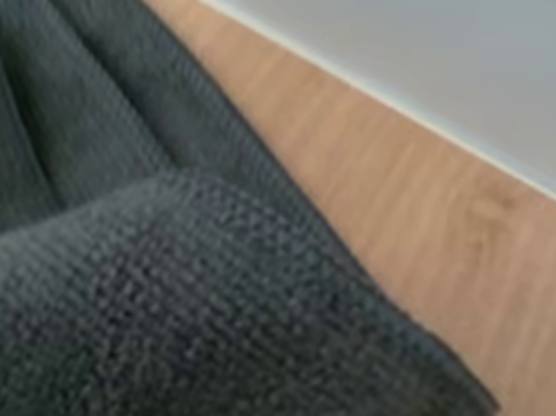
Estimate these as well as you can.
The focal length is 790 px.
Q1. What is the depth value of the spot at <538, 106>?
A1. About 15 cm.

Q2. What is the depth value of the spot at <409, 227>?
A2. About 16 cm.

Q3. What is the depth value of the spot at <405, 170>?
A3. About 16 cm.

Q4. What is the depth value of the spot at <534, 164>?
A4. About 16 cm.

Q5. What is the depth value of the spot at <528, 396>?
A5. About 14 cm.

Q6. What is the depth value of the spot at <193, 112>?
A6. About 16 cm.

